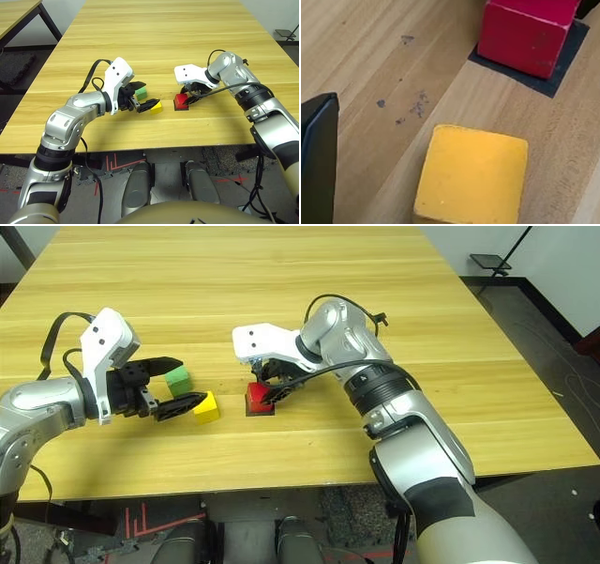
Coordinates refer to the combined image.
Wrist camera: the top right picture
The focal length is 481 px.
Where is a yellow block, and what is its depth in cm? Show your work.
Location: (472, 189)
Endpoints: (419, 179), (521, 200)
Span in the image = √((521 − 419)² + (200 − 179)²) = 104 px
Physical span ≈ 3.9 cm
Depth = focal length × physical span / span in the image = 481 × 3.9 / 104 = 18.0 cm
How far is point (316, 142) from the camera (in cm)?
10.2
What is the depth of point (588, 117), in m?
0.237
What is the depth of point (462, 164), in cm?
18.4
